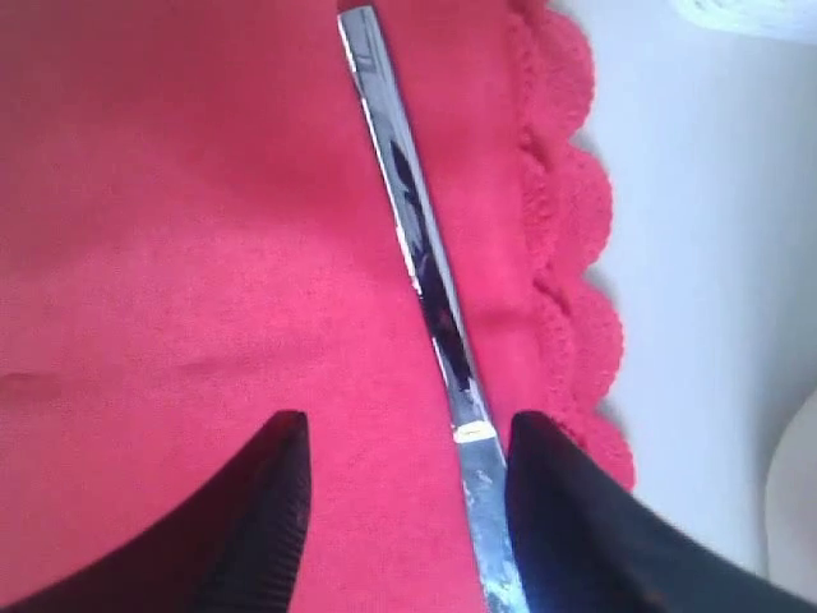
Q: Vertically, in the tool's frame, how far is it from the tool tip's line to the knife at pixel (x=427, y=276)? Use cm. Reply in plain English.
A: Aligning the fingers with the knife at pixel (x=427, y=276), as seen in the wrist camera, takes a vertical move of 1.8cm up.
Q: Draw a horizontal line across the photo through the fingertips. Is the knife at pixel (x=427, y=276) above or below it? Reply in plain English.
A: The knife at pixel (x=427, y=276) appears above the fingertips in the photo.
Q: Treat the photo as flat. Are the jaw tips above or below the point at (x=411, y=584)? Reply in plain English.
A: In the photo, the jaw tips are above the point at (x=411, y=584).
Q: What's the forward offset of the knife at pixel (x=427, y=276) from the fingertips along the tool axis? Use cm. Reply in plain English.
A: Projected onto the approach axis, the distance from the fingertips to the knife at pixel (x=427, y=276) comes to 5.2cm.
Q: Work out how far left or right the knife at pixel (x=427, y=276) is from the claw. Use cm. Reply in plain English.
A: Centering the tool tip on the knife at pixel (x=427, y=276) calls for a sideways translation of 0.5cm right.
